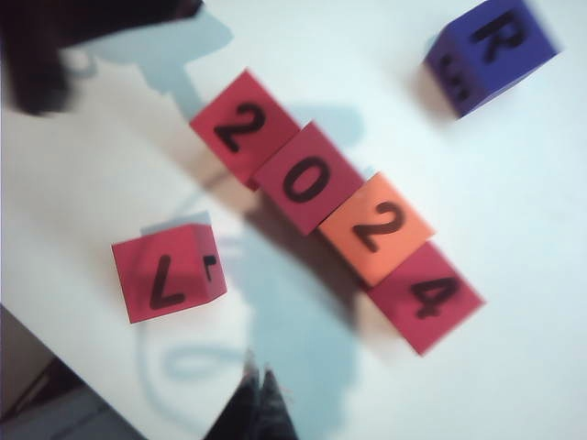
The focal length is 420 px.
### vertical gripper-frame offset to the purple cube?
3.6 cm up

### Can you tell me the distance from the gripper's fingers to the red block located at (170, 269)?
around 17.5 cm

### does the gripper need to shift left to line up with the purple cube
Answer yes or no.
no

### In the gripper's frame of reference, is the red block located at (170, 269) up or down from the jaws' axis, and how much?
7.9 cm down

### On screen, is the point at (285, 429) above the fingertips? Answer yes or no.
no

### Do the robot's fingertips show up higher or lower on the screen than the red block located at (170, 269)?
lower

